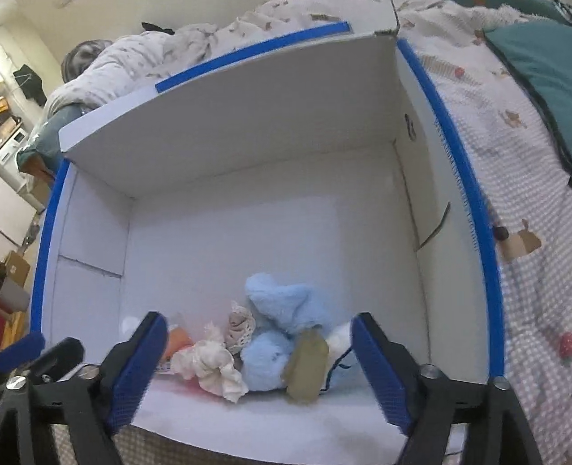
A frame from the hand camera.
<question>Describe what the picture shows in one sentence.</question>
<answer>A gripper reaches towards a white box with blue edges that holds a small pile of soft, crumpled items, with patterned bedding around it.</answer>
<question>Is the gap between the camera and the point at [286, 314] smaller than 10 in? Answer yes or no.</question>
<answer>yes</answer>
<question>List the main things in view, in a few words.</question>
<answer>Box, crumpled fabric items, bedding, teal cushion, gripper fingers</answer>
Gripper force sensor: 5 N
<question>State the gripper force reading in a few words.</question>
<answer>5 N</answer>
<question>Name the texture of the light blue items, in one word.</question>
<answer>Fuzzy</answer>
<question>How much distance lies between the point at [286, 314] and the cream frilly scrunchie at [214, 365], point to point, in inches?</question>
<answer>2.3 in</answer>
